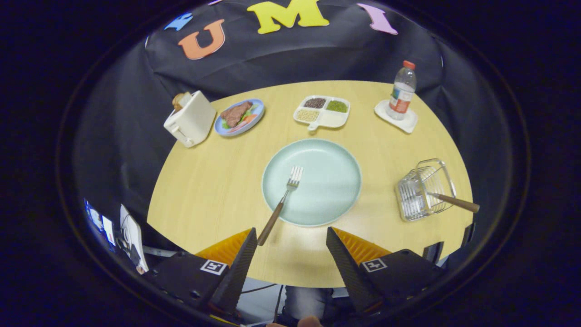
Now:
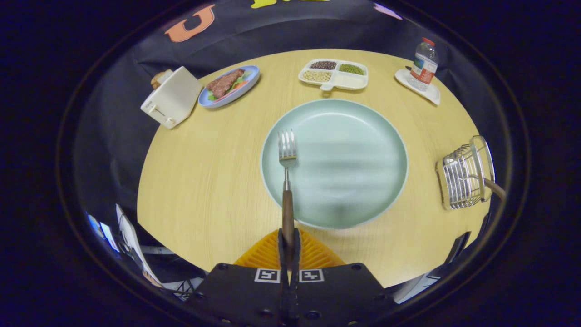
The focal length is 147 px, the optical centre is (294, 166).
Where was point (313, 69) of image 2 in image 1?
[306, 108]
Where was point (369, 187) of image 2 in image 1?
[333, 201]
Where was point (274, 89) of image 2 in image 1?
[274, 125]
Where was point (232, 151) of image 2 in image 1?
[242, 172]
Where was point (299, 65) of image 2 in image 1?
[296, 100]
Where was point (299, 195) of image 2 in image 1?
[285, 205]
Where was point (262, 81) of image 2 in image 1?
[266, 115]
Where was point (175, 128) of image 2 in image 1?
[193, 148]
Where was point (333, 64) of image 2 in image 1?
[323, 102]
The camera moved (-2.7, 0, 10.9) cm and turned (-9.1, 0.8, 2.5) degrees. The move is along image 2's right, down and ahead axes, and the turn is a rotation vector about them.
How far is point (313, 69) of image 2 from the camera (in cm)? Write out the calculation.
In image 1: (306, 108)
Lens distortion: too large to triangulate
Depth: about 29.4 cm
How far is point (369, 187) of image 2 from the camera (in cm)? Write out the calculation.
In image 1: (333, 201)
Lens distortion: too large to triangulate
Depth: about 18.1 cm
